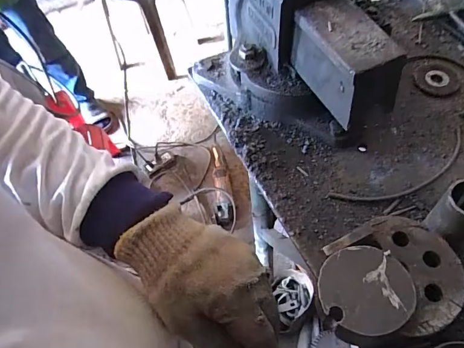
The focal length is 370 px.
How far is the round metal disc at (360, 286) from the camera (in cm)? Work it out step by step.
Edges: (317, 292), (416, 293)
Actual size ≈ 7.7 cm
Size in pixels = √((416 − 317)² + (293 − 292)²) = 99 px
Depth = focal length × actual size / size in pixels = 370 × 7.7 / 99 = 28.8 cm
